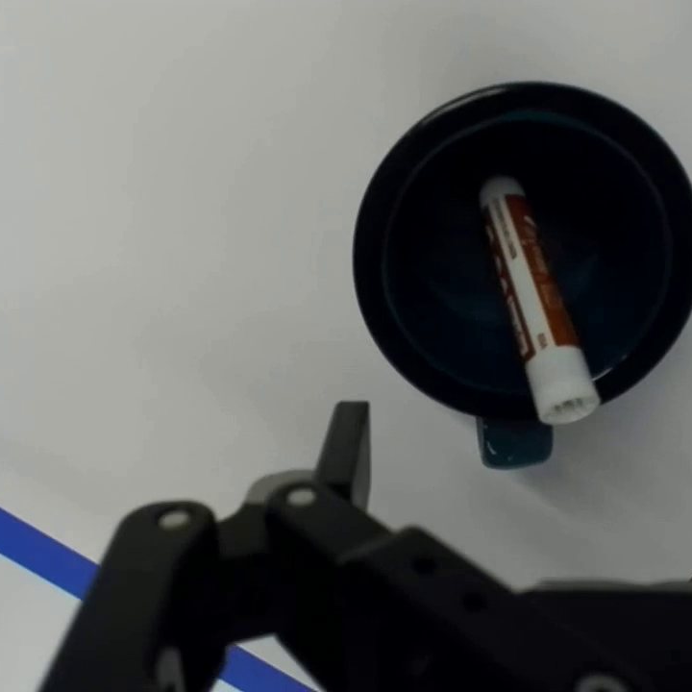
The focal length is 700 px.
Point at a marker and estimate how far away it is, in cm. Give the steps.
Position in the image: (532, 279)
Edge pixels: (509, 308), (558, 291)
Size in pixels = √((558 - 509)² + (308 - 291)²) = 52 px
Actual size ≈ 1.6 cm
Depth = focal length · actual size / size in pixels = 700 · 1.6 / 52 = 21.5 cm
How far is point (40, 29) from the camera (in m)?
0.276
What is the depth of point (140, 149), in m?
0.288
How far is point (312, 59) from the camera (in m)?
0.276
